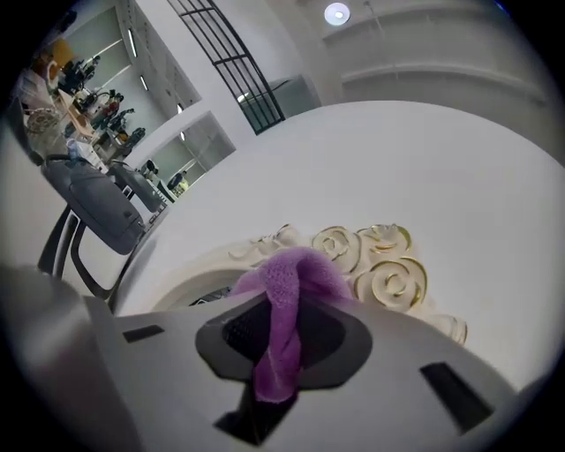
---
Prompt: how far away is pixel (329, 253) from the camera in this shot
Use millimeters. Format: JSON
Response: {"estimate_mm": 99}

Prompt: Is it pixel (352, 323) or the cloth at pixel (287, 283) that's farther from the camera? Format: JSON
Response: {"estimate": "cloth at pixel (287, 283)"}

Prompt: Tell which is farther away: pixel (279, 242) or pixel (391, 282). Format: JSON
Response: {"estimate": "pixel (279, 242)"}

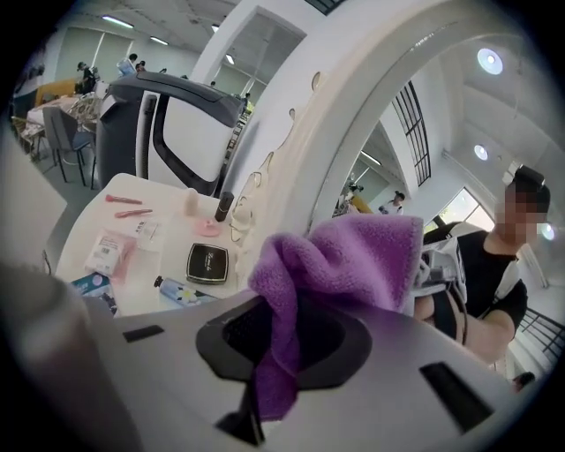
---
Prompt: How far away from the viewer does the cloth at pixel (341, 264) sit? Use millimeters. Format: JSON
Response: {"estimate_mm": 77}

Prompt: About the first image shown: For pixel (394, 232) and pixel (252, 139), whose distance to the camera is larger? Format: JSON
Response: {"estimate": "pixel (252, 139)"}

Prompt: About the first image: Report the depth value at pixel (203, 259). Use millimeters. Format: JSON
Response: {"estimate_mm": 208}

